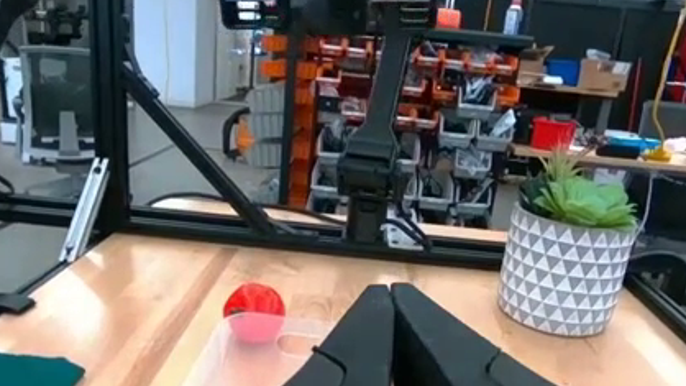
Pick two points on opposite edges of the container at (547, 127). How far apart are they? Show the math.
Physical span ≈ 17.4 cm
Edges: (532, 133), (573, 133)
Span in the image = 573 − 532 = 41 px
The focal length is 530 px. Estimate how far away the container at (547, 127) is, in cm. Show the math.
Depth = focal length × physical span ÷ span in the image = 530 × 17.4 ÷ 41 = 224.9 cm
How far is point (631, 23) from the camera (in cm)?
369.4
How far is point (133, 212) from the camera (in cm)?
79.9
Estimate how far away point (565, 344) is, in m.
0.573
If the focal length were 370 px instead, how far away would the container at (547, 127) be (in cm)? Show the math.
Depth = focal length × physical span ÷ span in the image = 370 × 17.4 ÷ 41 = 157.0 cm
